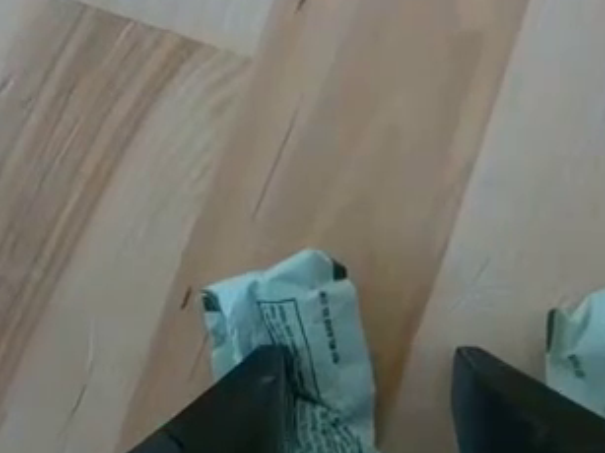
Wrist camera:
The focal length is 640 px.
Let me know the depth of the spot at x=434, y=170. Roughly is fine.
11 centimeters, roughly.
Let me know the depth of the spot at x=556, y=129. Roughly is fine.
11 centimeters, roughly.
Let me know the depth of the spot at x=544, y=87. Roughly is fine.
11 centimeters, roughly.
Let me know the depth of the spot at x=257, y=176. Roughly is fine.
11 centimeters, roughly.
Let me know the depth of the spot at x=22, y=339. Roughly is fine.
11 centimeters, roughly.
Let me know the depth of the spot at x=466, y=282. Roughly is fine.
11 centimeters, roughly.
